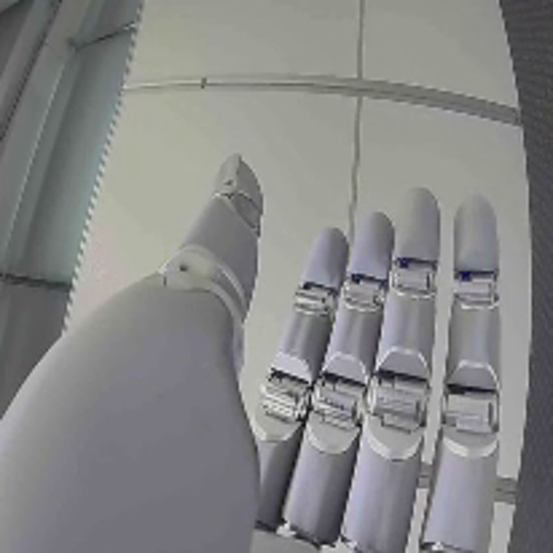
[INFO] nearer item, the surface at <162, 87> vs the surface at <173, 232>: the surface at <173, 232>
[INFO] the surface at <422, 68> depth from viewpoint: 107cm
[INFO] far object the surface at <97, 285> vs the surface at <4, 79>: the surface at <4, 79>
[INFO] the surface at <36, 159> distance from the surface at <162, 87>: 114cm
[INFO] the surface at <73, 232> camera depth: 163cm
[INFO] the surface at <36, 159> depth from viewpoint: 184cm
